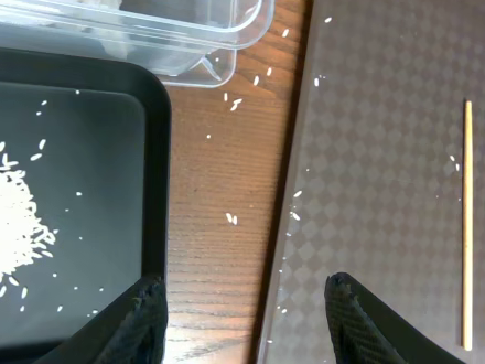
Operator: left or right of the gripper, the black tray at 101,122?
Robot: Left
Operator: side-to-side offset of the brown tray at 428,42 from fingertips
Answer in cm.
Robot: 16.9cm right
Operator: Find how much the brown tray at 428,42 is above or below the end effector axis, per the wrist camera. Answer in cm.
Robot: 3.0cm up
